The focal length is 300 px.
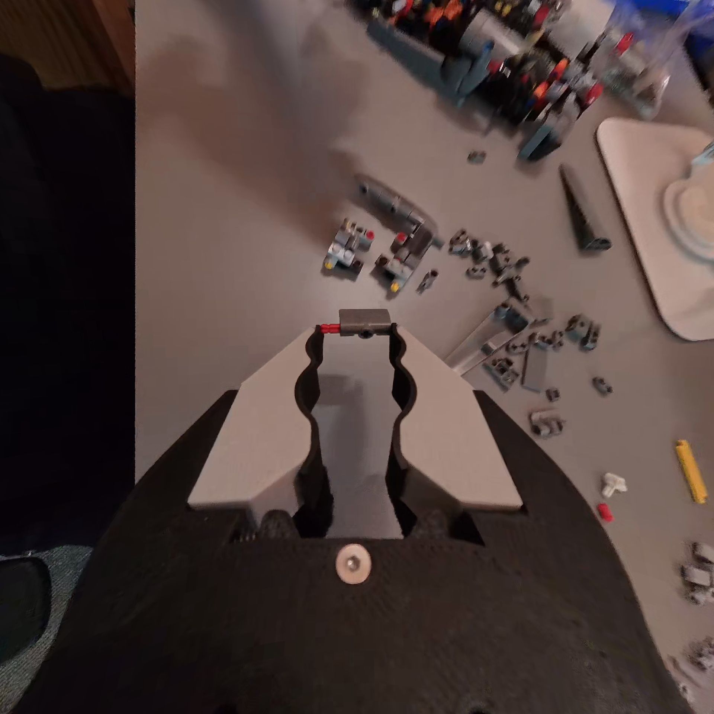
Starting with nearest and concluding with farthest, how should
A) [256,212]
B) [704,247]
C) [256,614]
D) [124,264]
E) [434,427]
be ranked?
1. [256,614]
2. [434,427]
3. [256,212]
4. [124,264]
5. [704,247]

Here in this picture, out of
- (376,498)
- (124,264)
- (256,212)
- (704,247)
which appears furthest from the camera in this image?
(704,247)

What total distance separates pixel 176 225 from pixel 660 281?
0.376 m

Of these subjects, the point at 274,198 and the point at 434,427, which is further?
the point at 274,198

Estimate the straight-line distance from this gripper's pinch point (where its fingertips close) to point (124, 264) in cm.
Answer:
20.6

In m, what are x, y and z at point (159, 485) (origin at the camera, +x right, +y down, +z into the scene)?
(-0.043, 0.028, 0.065)

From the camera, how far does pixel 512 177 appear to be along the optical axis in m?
0.253

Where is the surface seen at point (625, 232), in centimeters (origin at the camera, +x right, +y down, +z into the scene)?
(23.9, -11.1, 26.6)

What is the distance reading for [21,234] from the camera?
7.41 inches

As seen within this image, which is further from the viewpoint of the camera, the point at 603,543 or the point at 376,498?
the point at 376,498

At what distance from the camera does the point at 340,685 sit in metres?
0.038

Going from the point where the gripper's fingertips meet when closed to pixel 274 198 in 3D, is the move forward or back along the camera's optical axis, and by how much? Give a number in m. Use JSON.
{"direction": "forward", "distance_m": 0.048}

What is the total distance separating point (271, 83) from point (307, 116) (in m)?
0.036

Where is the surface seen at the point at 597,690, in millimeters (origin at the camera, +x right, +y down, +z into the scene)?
(30, 42, 38)

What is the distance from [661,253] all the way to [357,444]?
0.317m

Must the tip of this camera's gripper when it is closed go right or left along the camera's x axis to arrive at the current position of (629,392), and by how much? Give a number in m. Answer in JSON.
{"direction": "right", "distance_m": 0.205}

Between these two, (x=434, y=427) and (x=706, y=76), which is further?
(x=706, y=76)

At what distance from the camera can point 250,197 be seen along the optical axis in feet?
0.647

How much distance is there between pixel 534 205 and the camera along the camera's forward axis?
250mm

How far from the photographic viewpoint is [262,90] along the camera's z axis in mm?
219

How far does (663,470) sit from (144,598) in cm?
30.9

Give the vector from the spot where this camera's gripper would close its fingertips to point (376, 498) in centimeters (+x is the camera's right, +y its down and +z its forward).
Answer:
(1.0, 9.5, 1.8)

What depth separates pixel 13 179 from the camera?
192 mm

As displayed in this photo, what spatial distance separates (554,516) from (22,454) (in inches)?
13.42

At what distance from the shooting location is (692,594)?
19.4 cm

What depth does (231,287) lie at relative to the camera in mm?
181

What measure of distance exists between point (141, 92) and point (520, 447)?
295 millimetres
